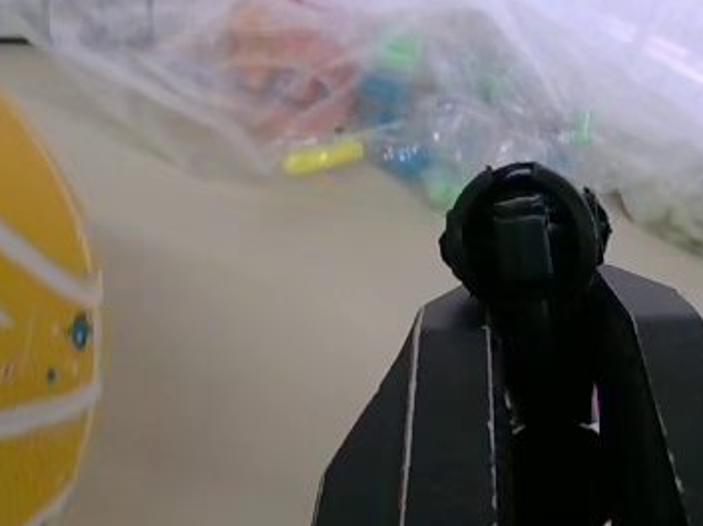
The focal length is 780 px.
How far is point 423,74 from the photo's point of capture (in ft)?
1.615

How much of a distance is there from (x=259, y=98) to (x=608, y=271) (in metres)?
0.385

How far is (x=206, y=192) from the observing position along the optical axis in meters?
0.400

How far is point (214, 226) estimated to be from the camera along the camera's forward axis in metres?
0.381

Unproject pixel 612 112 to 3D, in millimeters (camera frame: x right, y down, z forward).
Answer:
(183, -106, 532)

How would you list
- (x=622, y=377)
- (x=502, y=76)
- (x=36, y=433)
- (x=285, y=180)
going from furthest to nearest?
(x=502, y=76) > (x=285, y=180) > (x=36, y=433) > (x=622, y=377)

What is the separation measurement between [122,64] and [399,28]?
194 mm

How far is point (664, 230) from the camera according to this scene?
476 mm

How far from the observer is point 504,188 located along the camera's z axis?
0.298ft

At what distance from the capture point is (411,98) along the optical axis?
47.6 centimetres

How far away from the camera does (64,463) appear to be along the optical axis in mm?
177

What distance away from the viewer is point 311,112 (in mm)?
457

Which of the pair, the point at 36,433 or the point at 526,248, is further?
the point at 36,433

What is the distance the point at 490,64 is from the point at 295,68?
135 millimetres

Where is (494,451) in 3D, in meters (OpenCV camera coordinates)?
(0.012, 0.016, 0.065)

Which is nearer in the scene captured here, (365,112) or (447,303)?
(447,303)

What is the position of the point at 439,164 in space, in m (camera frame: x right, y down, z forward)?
(0.051, -0.056, 0.449)

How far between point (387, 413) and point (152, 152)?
36.2cm

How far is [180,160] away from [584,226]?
34.7cm

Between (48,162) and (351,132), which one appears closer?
(48,162)

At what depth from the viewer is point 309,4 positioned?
1.830 ft

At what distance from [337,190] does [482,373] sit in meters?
0.359

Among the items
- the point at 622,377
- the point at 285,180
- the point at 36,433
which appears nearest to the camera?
the point at 622,377
